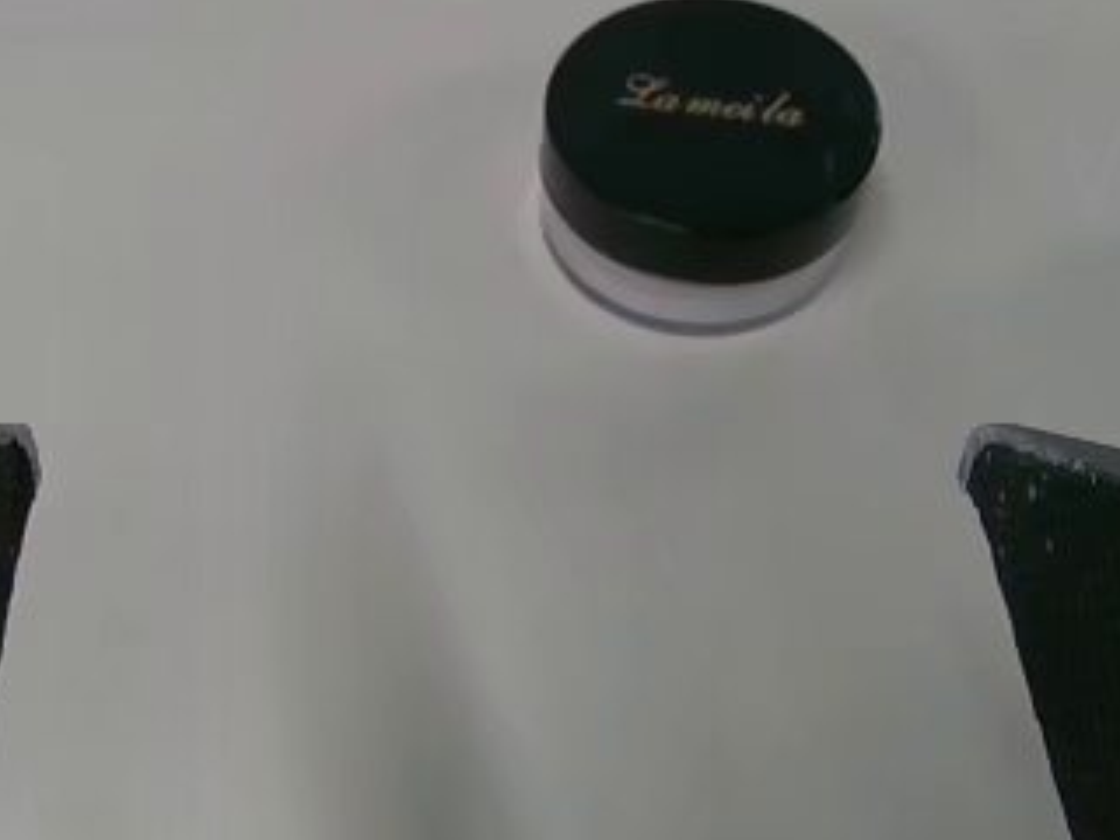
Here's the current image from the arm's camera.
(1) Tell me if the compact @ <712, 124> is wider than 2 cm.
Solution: yep
